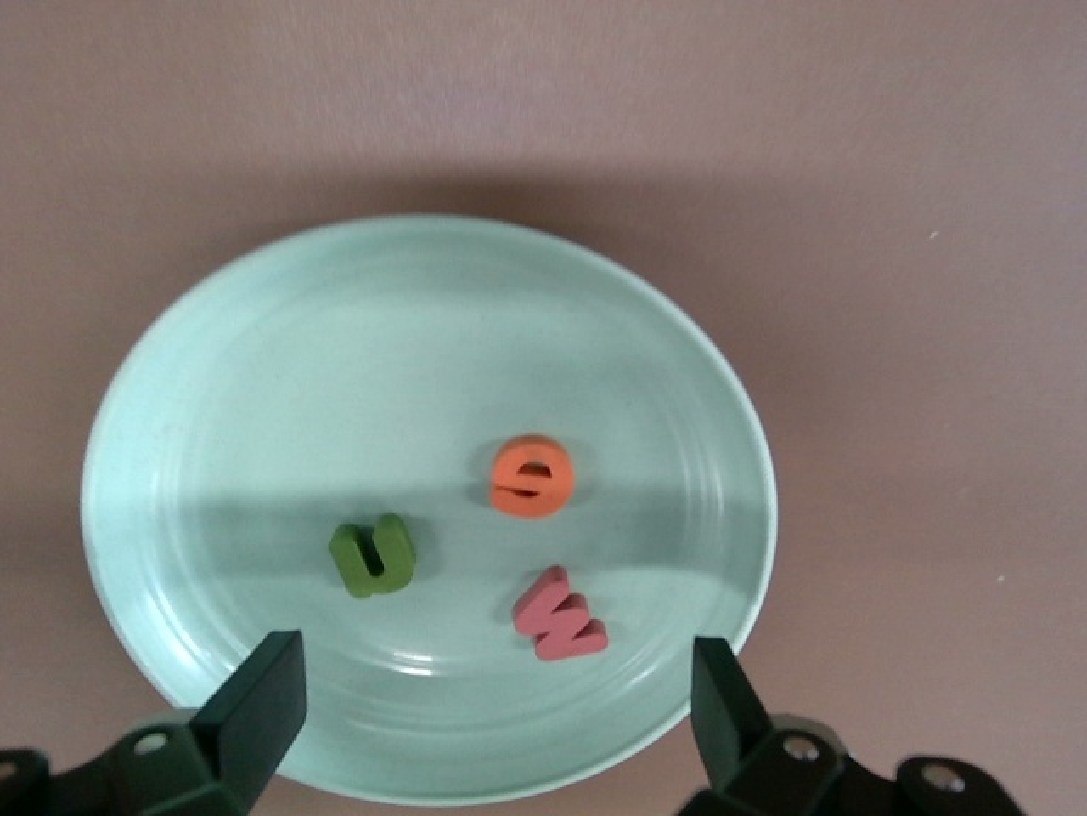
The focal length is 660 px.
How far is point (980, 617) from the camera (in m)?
0.247
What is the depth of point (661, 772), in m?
0.265
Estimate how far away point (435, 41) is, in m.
0.168
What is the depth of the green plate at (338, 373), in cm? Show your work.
Physical size ≈ 19.6 cm
Edge pixels: (80, 510), (777, 510)
Size in pixels = 777 - 80 = 697 px
Distance = focal length × physical size / size in pixels = 660 × 19.6 / 697 = 18.6 cm
